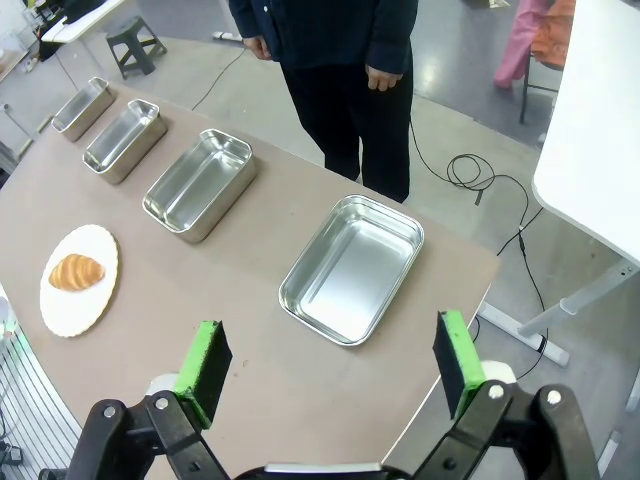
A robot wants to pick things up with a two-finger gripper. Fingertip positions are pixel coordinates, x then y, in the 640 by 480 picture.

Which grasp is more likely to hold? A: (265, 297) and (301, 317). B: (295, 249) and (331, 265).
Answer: B

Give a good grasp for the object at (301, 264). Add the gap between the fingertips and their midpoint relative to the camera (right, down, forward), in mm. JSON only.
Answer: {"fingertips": [[317, 219], [351, 236]], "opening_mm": 56, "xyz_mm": [19, -26, 497]}

